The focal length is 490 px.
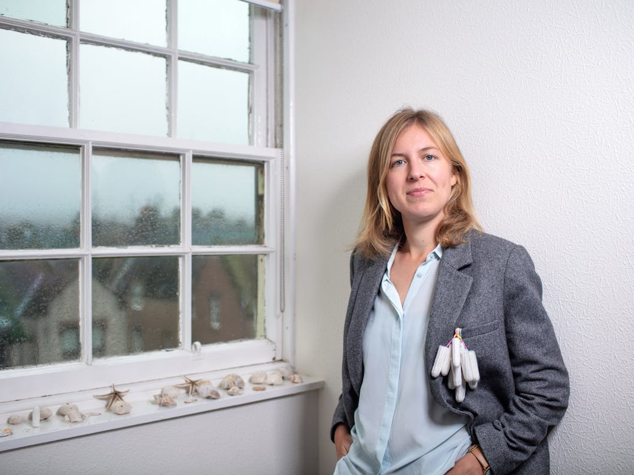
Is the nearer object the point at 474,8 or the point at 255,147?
the point at 474,8

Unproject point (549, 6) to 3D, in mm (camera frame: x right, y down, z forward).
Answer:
(553, -550, 1173)

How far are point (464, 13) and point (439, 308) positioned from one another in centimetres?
84

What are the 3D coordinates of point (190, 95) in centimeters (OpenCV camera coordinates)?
(-50, -56, 193)

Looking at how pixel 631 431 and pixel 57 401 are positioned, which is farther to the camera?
pixel 57 401

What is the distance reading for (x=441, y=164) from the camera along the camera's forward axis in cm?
122

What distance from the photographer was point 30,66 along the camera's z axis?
1.63 meters

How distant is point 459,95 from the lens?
1.38 metres

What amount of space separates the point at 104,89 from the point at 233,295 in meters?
0.93

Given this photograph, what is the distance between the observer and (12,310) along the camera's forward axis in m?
1.58

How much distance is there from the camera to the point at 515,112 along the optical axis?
1.25m

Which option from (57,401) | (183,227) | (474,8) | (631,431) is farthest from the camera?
(183,227)

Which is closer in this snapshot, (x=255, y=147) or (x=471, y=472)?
(x=471, y=472)

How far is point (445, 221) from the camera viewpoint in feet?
4.06

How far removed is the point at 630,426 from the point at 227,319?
1.41m

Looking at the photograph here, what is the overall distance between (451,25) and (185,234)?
117cm

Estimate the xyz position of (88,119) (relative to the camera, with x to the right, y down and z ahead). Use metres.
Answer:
(-0.82, -0.42, 1.73)

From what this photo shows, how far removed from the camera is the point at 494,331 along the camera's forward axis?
109 cm

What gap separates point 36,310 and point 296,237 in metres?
1.00

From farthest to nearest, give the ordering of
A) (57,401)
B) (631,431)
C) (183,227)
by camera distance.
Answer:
(183,227) → (57,401) → (631,431)

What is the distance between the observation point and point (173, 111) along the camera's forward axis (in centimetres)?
186

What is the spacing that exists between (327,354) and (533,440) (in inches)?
37.2

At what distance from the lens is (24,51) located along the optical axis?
162 cm
